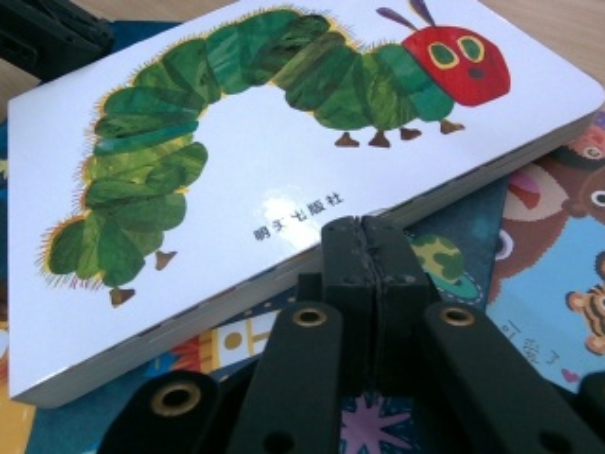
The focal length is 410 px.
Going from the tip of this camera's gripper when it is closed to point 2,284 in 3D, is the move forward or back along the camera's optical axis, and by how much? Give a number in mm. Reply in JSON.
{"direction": "forward", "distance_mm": 31}

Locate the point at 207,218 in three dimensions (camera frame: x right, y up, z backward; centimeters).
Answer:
(-2.3, 0.2, -10.1)

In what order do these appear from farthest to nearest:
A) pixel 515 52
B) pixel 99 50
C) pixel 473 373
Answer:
pixel 99 50 > pixel 515 52 > pixel 473 373

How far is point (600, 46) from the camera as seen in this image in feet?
0.575

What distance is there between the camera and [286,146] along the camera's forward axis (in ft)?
0.364

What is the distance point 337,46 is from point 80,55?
0.424ft

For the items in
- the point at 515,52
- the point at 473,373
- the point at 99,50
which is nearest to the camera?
the point at 473,373

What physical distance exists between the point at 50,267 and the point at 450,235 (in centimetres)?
10.4

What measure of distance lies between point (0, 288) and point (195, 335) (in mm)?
77

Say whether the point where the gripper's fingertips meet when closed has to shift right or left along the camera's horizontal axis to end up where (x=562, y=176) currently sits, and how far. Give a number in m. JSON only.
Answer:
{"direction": "right", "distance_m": 0.066}

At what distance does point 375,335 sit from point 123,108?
121 millimetres

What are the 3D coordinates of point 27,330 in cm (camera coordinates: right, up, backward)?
(-6.1, -2.3, -9.4)

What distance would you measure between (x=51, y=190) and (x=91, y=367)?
0.061 meters

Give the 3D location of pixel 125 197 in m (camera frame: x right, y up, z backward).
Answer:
(-0.047, 0.008, -0.113)

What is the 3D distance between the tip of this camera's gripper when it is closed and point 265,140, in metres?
0.039

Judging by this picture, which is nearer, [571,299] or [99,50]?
[571,299]

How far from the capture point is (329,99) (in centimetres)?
12.1

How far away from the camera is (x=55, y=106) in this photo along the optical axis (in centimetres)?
16.1

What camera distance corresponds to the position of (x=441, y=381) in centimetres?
5.8

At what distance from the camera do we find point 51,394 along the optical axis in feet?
0.299

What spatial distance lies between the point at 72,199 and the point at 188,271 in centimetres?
4.9

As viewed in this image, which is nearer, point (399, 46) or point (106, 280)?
point (106, 280)

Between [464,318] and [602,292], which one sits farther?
[602,292]

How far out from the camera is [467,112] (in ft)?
0.340

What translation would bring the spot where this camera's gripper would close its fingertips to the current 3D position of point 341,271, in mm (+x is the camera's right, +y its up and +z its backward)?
(-8, -2, 37)

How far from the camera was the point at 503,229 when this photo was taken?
0.392 feet

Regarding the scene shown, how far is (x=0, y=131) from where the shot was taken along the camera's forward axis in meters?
0.192
